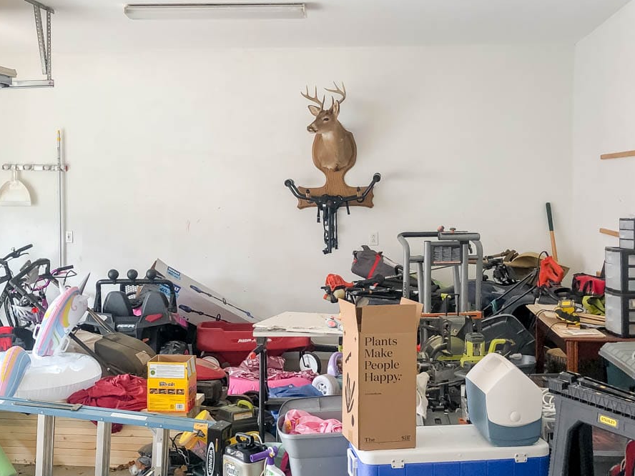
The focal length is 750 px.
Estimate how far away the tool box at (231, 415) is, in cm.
427.0
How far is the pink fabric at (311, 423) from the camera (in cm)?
373.6
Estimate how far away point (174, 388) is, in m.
4.215
